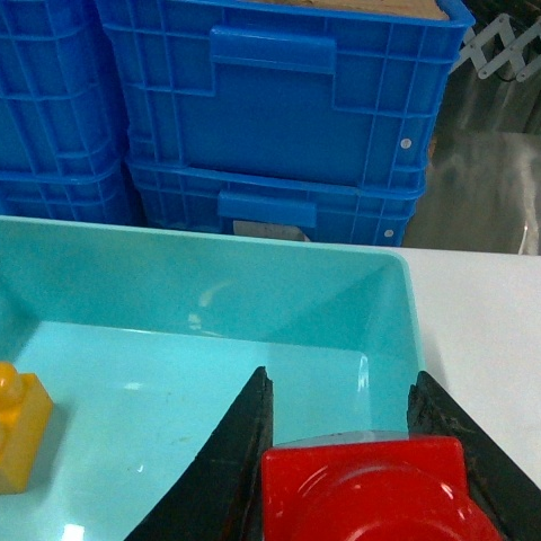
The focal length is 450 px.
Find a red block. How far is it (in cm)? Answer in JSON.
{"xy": [371, 496], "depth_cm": 6.1}
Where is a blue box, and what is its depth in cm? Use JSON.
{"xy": [214, 287], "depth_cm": 33.1}
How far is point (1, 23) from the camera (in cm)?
34.3
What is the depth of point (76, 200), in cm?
45.3
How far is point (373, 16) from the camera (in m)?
0.351
